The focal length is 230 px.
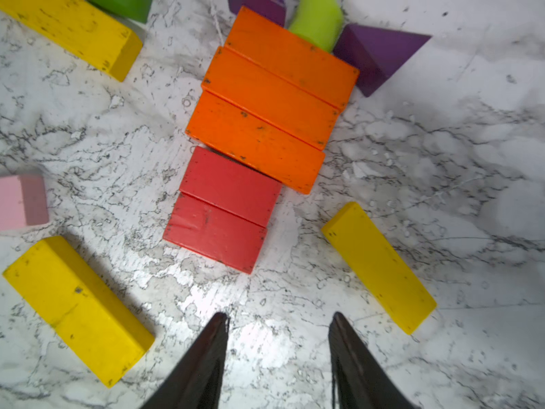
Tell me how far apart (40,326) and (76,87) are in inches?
5.86

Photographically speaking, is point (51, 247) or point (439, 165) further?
point (439, 165)

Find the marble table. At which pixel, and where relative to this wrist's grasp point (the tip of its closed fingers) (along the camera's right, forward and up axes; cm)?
[456, 141], offset (14.0, 7.6, 9.4)

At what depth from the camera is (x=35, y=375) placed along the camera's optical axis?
15.7cm

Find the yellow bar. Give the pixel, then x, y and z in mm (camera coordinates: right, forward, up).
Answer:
[377, 267], at (72, 154, -39)

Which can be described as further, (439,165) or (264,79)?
(439,165)

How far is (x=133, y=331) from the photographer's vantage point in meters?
0.150

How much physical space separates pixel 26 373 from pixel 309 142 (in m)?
0.232

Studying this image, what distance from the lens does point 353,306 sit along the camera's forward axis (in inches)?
6.65

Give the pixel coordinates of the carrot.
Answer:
(262, 134)

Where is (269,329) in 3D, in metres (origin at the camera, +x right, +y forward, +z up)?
(-0.002, 0.166, -0.083)

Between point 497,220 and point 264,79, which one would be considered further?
point 497,220

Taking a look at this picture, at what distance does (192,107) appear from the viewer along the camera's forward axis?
0.162 m

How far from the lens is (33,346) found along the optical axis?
0.156m

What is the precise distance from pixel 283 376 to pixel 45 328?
0.161 m

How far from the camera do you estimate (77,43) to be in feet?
0.468

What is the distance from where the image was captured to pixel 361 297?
0.555 feet

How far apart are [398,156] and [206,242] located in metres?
0.151

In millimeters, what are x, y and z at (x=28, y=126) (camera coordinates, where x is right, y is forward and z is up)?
(-161, 155, 48)

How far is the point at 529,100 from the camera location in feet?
0.576
